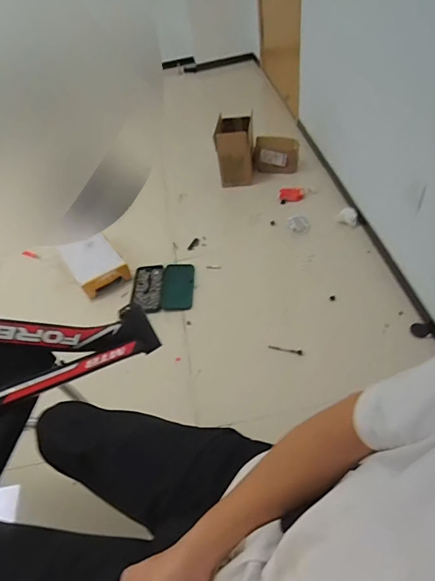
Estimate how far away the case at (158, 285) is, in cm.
159.0
